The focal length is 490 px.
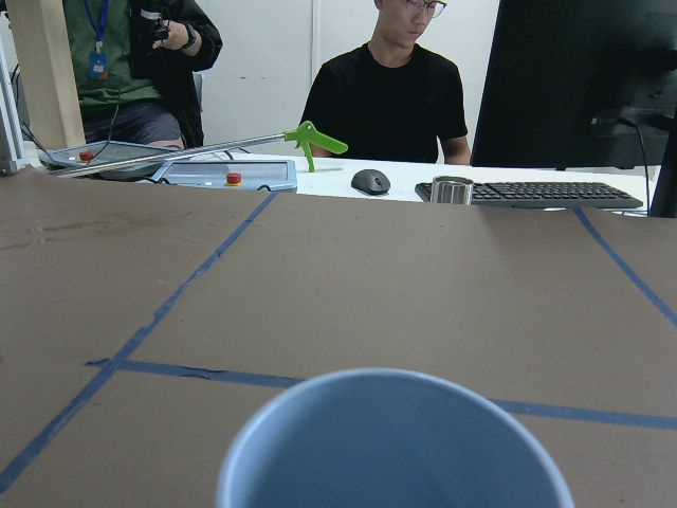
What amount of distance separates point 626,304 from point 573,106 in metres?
0.378

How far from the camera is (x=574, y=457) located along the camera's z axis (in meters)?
0.254

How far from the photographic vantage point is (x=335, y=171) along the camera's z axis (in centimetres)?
121.6

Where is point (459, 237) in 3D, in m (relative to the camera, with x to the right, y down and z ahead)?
(0.134, -0.016, 0.545)

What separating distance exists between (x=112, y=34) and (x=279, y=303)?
1568 mm

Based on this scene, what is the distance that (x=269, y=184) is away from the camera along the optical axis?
975 millimetres

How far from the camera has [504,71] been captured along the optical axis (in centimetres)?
64.7

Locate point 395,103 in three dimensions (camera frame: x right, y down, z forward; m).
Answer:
(0.166, -0.449, 1.473)

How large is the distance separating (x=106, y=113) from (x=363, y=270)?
1.434 m

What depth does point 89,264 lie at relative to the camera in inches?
17.86

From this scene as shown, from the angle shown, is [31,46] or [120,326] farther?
[31,46]

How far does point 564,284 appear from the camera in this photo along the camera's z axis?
44.3cm

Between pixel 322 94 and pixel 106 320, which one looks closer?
pixel 106 320

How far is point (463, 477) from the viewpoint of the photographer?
0.144 m

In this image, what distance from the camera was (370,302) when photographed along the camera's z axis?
40.3 centimetres

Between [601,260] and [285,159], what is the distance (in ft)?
2.992

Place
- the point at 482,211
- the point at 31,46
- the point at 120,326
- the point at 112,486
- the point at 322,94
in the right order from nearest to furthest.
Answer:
the point at 112,486 < the point at 120,326 < the point at 482,211 < the point at 31,46 < the point at 322,94

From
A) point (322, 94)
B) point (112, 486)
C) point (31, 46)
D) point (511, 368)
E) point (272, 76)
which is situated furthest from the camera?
point (272, 76)

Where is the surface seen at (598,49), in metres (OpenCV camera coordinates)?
(0.347, -0.273, 0.655)

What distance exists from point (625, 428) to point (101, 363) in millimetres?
319

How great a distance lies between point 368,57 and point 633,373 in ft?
4.434

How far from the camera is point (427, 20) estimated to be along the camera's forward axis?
1.388 meters
